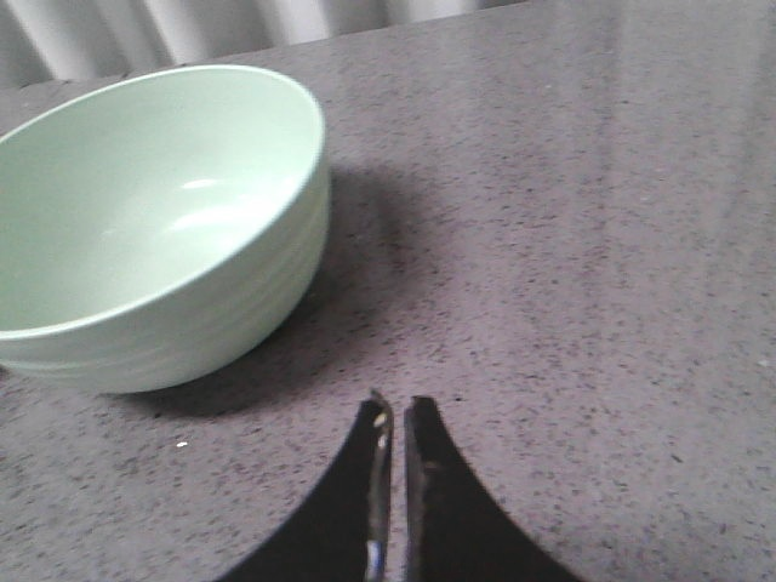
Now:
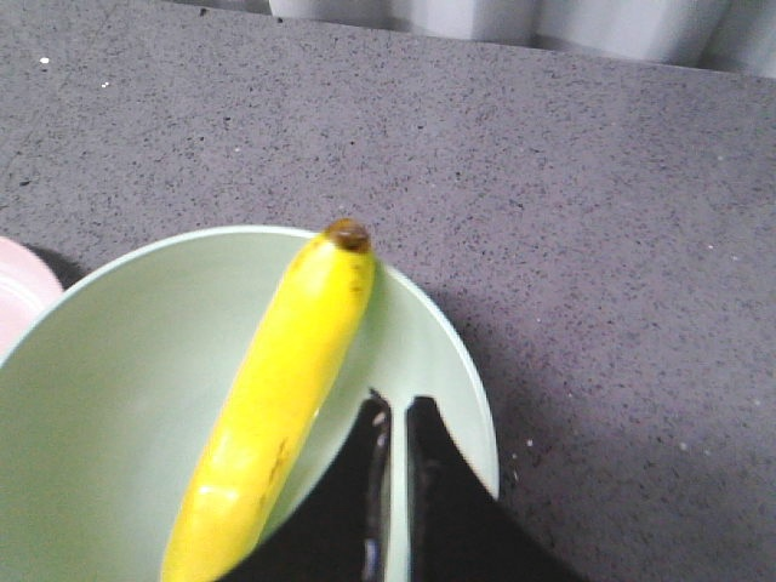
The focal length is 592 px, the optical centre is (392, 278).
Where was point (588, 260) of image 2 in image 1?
[440, 115]
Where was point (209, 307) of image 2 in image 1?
[125, 162]
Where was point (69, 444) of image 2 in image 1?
[20, 261]
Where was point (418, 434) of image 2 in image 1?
on the gripper
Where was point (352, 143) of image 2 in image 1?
hidden
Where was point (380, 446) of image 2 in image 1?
on the gripper
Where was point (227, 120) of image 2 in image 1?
hidden
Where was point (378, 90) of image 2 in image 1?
hidden
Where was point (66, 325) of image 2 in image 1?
[9, 164]
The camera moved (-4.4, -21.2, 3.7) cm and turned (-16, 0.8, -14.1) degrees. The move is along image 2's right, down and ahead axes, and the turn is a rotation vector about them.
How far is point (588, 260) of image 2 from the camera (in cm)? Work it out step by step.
Same point in image 1: (440, 115)
Lens distortion: small
Without the rotation = (440, 115) rotated by (16, -0.8, 14.1) degrees = (502, -62)
Shift in y = -62 - 260 = -322 px
Pixels from centre = -62 - 278 = -340 px
Depth = (focal length × move down - pixels from centre × move ahead) / shift = (592 × (-21.2) - (-340) × 3.7) / (-322) = (-12550.4 - (-1258)) / (-322) = -11292.4 / (-322) = 35.1 cm
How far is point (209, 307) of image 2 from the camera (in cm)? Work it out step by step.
Same point in image 1: (125, 162)
Lens distortion: small
Without the rotation = (125, 162) rotated by (16, -0.8, 14.1) degrees = (145, -99)
Shift in y = -99 - 307 = -406 px
Pixels from centre = -99 - 278 = -377 px
Depth = (focal length × move down - pixels from centre × move ahead) / shift = (592 × (-21.2) - (-377) × 3.7) / (-406) = (-12550.4 - (-1394.9)) / (-406) = -11155.5 / (-406) = 27.5 cm
